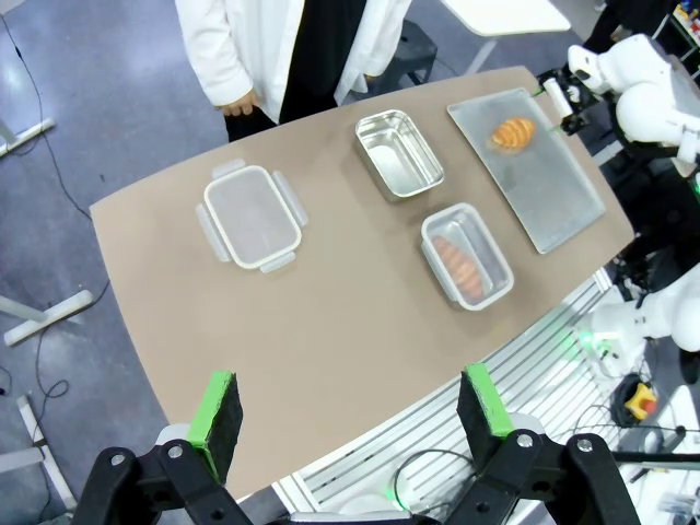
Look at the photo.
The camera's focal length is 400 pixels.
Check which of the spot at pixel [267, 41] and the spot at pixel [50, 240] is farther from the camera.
the spot at pixel [50, 240]
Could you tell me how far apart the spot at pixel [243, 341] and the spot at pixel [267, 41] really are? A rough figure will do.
52 cm
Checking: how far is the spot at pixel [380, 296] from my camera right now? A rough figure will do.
71 cm
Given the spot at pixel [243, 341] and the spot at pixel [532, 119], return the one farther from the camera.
the spot at pixel [532, 119]
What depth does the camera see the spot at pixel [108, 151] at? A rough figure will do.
155 cm
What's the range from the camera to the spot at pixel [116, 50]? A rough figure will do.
171 cm
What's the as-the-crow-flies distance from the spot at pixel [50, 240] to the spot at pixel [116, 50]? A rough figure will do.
114 cm
